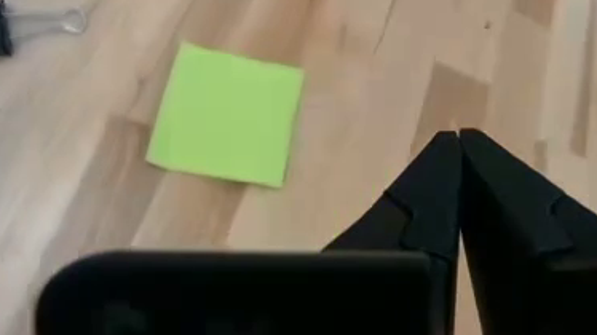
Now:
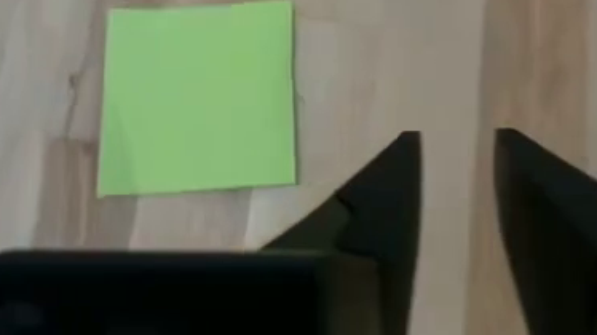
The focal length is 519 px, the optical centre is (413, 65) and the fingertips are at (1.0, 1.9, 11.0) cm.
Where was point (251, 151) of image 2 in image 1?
[255, 157]
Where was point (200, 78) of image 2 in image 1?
[233, 103]
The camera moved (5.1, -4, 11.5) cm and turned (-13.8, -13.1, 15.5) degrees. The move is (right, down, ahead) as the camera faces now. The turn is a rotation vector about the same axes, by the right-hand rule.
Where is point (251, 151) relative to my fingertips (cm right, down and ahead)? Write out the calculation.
In image 1: (255, 157)
Lens distortion: small
With the camera's turn undone = (255, 157) rotated by (13.8, 13.1, -15.5) degrees = (391, 52)
Shift in x = 391 - 251 = 140 px
Pixels from centre = 391 - 413 = -22 px
Depth = (focal length × move right - pixels from centre × move ahead) / shift = (519 × 5.1 - (-22) × 11.5) / 140 = (2646.9 - (-253)) / 140 = 2899.9 / 140 = 20.7 cm
Right of the camera = (x - centre x) × depth / focal length = (251 - 413) × 20.7 / 519 = -6.5 cm
Down from the camera = (y - centre y) × depth / focal length = (151 - 65) × 20.7 / 519 = 3.4 cm
From the fingertips = (right, down, depth) - fingertips = (-6.5, 3.4, 20.7) - (1.0, 1.9, 11.0) = (-7.5, 1.5, 9.7) cm
Between the fingers? no
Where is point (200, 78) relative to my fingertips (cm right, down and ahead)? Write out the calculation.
In image 1: (233, 103)
Lens distortion: small
With the camera's turn undone = (233, 103) rotated by (13.8, 13.1, -15.5) degrees = (356, 9)
Shift in x = 356 - 200 = 156 px
Pixels from centre = 356 - 413 = -57 px
Depth = (focal length × move right - pixels from centre × move ahead) / shift = (519 × 5.1 - (-57) × 11.5) / 156 = (2646.9 - (-655.5)) / 156 = 3302.4 / 156 = 21.2 cm
Right of the camera = (x - centre x) × depth / focal length = (200 - 413) × 21.2 / 519 = -8.7 cm
Down from the camera = (y - centre y) × depth / focal length = (78 - 65) × 21.2 / 519 = 0.5 cm
From the fingertips = (right, down, depth) - fingertips = (-8.7, 0.5, 21.2) - (1.0, 1.9, 11.0) = (-9.7, -1.4, 10.2) cm
Between the fingers? no
